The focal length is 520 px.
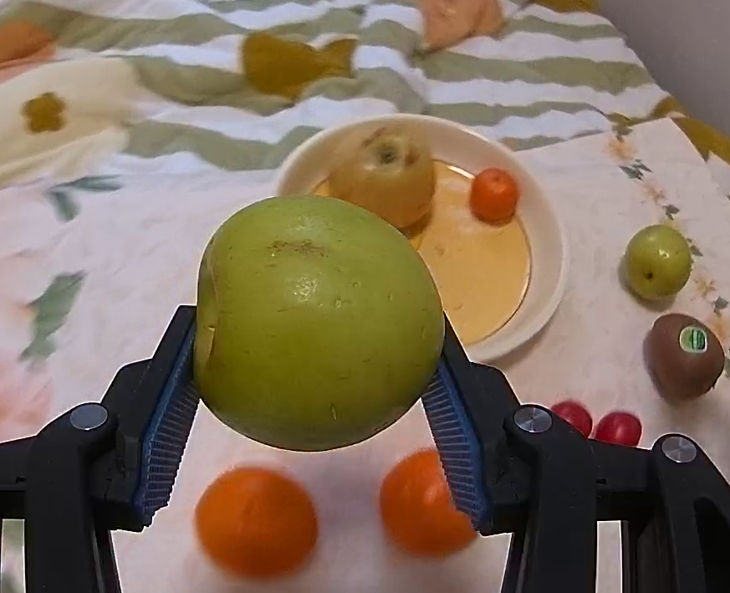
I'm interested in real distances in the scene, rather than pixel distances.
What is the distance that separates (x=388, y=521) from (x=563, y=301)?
0.194 metres

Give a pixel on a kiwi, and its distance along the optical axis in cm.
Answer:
[682,356], 29.0 cm

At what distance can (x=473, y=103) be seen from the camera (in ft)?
2.433

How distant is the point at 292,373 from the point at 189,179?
32.9cm

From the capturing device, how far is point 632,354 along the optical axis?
32.9cm

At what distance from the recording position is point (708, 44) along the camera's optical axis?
805mm

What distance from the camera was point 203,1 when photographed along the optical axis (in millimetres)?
834

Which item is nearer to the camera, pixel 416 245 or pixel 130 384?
pixel 130 384

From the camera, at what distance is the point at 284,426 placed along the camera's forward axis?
0.091m

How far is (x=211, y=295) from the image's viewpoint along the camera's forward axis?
0.091 m

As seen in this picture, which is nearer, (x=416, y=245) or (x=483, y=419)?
(x=483, y=419)

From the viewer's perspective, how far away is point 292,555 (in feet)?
0.703

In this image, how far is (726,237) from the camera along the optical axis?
38.8cm

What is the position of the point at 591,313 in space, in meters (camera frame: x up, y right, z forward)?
(-0.018, 0.160, 0.343)

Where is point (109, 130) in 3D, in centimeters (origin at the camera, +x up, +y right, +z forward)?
(21.8, -35.2, 62.0)

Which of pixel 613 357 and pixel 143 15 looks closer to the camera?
pixel 613 357

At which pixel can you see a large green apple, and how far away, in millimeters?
(316, 320), 86 millimeters

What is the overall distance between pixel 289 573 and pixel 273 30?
2.665ft

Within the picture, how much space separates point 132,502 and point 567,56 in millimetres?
966
